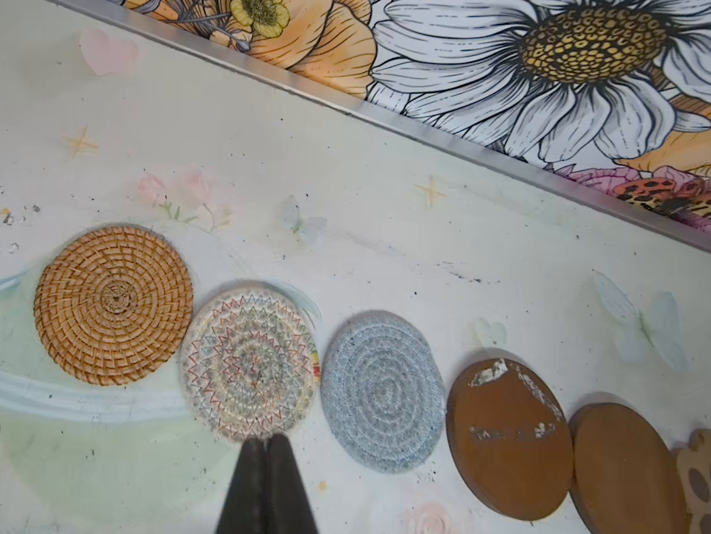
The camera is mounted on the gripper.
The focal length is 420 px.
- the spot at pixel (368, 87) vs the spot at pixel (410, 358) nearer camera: The spot at pixel (410, 358)
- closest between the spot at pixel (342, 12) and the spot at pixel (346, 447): The spot at pixel (346, 447)
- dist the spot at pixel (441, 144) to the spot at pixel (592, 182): 8.1 inches
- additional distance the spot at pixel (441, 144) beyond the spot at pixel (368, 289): 4.0 inches
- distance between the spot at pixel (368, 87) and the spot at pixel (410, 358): 10.4 inches
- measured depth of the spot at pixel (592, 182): 22.4 inches
